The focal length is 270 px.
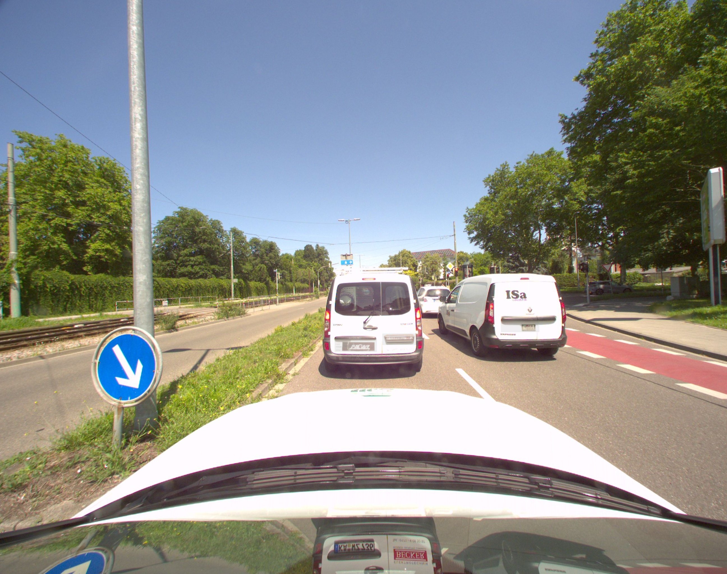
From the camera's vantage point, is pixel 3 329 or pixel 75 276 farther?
pixel 75 276

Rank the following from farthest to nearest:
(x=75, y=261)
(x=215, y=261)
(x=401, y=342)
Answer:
(x=215, y=261)
(x=75, y=261)
(x=401, y=342)

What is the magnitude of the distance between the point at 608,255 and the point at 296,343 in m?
25.4

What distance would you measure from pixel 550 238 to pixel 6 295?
2180 inches

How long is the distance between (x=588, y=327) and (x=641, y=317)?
119 inches

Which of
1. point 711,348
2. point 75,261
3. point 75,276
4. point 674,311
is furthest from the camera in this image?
point 75,261

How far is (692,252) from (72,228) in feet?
162

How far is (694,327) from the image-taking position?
807 centimetres

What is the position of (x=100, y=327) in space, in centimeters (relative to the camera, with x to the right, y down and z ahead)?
(-1351, 210, 1370)

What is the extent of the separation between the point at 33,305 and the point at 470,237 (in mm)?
48417

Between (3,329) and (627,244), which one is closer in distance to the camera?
(3,329)

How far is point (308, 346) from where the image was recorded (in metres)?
6.60

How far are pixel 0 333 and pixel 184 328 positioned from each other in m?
8.35

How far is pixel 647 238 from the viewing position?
16.6 metres

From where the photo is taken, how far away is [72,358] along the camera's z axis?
6.84 metres

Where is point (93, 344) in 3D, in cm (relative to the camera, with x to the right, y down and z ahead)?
(-823, 175, 814)

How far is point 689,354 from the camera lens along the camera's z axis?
19.1 feet

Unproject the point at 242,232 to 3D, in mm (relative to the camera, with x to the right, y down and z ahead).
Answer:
(-20382, -8493, 43949)

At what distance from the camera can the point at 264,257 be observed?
211ft

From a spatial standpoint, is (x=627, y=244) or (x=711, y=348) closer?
(x=711, y=348)

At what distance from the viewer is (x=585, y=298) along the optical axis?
2416 centimetres

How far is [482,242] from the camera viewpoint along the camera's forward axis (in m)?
45.8

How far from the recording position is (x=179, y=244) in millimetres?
42491
